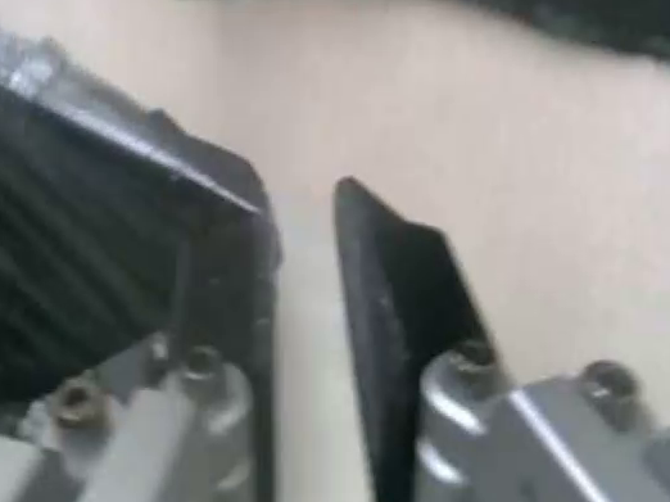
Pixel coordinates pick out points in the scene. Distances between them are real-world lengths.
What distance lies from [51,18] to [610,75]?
445 millimetres

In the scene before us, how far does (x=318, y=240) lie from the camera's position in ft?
1.565

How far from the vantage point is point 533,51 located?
1.032 feet

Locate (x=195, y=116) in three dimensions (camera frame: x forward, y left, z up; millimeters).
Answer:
(479, 111, 80)

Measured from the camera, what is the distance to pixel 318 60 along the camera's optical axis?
0.387 m

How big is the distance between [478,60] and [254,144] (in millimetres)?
185

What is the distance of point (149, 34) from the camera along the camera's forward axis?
1.507 ft

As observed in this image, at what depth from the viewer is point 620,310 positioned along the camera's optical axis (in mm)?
360

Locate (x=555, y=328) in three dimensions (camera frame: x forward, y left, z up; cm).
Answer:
(39.2, -12.9, -3.4)

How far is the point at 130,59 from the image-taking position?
1.605ft

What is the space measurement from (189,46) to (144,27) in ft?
0.150

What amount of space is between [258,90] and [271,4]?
5.7cm

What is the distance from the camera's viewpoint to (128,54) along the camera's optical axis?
48.5cm

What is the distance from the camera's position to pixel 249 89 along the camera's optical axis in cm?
43.2

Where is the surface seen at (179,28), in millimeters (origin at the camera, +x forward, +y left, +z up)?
(439, 114, 122)

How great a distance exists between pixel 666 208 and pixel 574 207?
0.139 ft

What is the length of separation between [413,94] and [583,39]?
0.311ft

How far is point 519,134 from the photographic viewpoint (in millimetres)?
339
